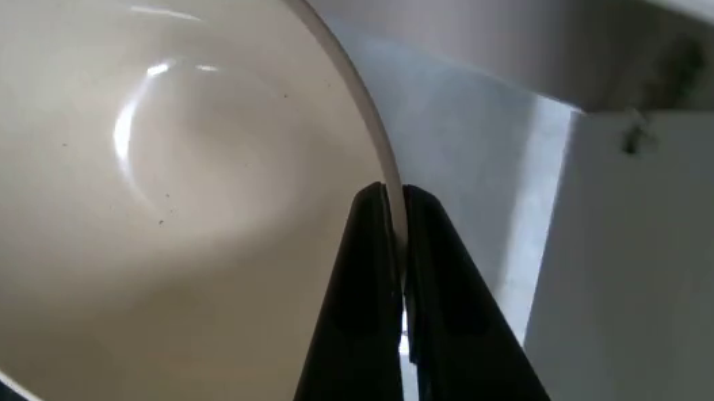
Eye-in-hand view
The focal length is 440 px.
Euclidean the surface at <688, 373>–the surface at <531, 230> (mm): 301
proximity winner the surface at <531, 230> vs the surface at <618, 182>: surface at <618, 182>
the surface at <688, 373> camera range (mm): 356
the surface at <400, 129> depth estimate (mm): 605
farther item, the surface at <499, 254> vs the surface at <648, 167>: surface at <499, 254>
depth to the surface at <420, 38> (mm): 468
